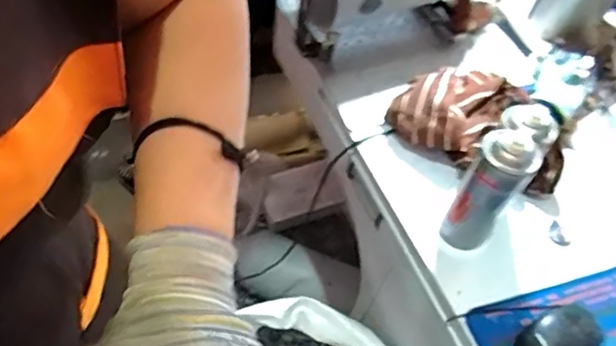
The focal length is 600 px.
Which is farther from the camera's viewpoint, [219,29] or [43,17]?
[219,29]

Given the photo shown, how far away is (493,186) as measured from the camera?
2.458ft

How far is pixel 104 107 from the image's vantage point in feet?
1.02

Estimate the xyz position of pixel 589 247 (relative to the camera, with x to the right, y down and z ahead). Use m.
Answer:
(0.444, 0.120, 0.992)

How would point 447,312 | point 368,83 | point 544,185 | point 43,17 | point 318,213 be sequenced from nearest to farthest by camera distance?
point 43,17 → point 447,312 → point 544,185 → point 368,83 → point 318,213

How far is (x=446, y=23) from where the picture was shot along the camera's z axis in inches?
44.48

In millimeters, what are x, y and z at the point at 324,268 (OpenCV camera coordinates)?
(39, 248, 1548)

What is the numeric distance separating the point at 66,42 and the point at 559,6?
3.492 feet

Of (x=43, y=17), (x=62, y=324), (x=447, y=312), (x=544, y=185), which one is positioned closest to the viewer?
(x=43, y=17)

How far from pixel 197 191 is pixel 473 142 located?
67.1 cm

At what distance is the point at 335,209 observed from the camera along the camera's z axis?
5.562ft

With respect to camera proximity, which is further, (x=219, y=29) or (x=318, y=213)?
(x=318, y=213)

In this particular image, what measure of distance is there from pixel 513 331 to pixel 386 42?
0.55 metres

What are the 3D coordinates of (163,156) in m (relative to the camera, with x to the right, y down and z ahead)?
(-0.079, -0.009, 0.320)

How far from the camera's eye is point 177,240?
0.30m

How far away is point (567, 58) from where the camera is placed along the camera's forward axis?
3.544 ft

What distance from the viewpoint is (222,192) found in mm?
329

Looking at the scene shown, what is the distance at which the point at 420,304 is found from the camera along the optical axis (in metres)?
0.86

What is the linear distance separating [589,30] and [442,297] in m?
0.60

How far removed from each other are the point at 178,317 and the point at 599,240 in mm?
897

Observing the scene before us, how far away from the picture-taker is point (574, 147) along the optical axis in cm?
105.4

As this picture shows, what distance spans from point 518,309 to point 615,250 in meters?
0.27

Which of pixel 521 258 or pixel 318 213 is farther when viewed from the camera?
pixel 318 213
